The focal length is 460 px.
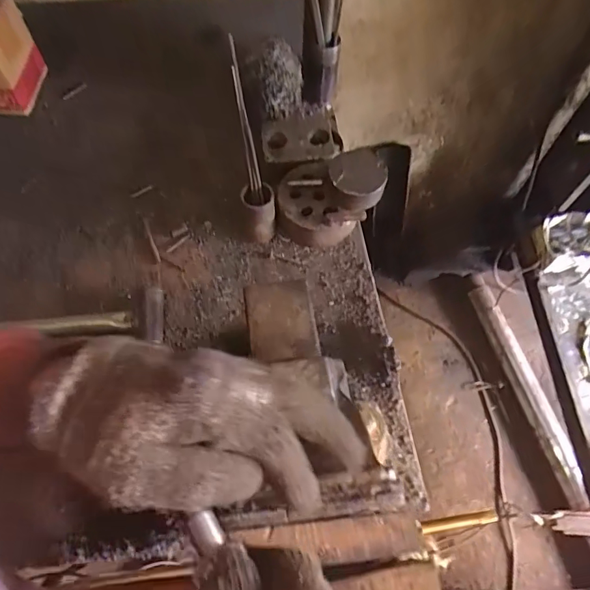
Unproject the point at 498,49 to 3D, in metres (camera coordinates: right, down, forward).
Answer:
(0.458, -0.553, 1.034)

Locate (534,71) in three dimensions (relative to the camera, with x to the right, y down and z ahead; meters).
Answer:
(0.548, -0.511, 1.050)

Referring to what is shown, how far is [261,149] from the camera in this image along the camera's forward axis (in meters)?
0.59

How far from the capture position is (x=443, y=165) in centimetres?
130.4

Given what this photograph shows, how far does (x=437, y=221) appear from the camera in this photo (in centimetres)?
131.9

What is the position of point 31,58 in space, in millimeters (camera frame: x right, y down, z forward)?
(-393, -352, 686)

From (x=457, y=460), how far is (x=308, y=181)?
99.9cm

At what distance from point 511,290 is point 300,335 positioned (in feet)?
3.84

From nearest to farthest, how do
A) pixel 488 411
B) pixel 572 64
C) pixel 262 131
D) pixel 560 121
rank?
pixel 262 131 → pixel 572 64 → pixel 560 121 → pixel 488 411

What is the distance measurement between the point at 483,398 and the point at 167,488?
1291mm

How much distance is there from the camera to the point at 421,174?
4.322ft

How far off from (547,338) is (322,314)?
0.77m

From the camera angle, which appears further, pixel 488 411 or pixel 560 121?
pixel 488 411

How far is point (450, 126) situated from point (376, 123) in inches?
7.48

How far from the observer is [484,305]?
4.543ft

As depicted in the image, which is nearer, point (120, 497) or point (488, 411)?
point (120, 497)

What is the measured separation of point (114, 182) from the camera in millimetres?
633

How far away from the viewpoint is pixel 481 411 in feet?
4.35

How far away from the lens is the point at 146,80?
0.90 meters

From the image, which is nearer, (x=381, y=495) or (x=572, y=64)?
(x=381, y=495)

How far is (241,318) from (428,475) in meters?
0.92

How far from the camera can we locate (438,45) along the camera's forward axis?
1.03m

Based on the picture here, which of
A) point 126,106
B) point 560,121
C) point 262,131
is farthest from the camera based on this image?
point 560,121
